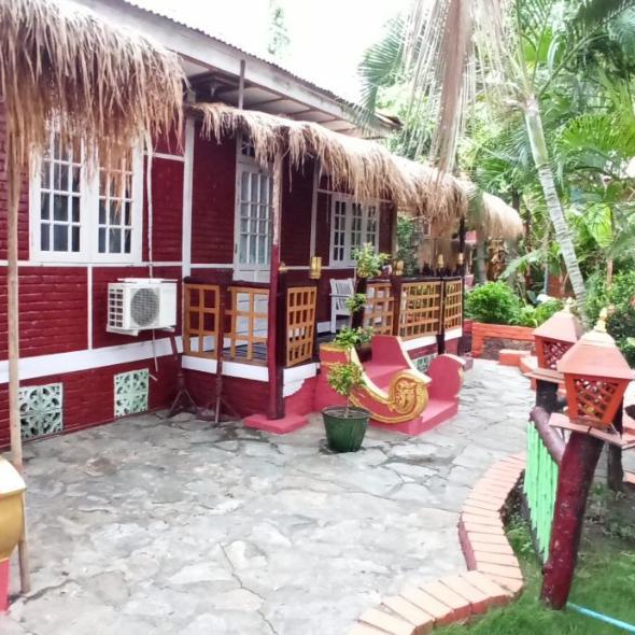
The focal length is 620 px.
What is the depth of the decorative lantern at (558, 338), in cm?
368.6
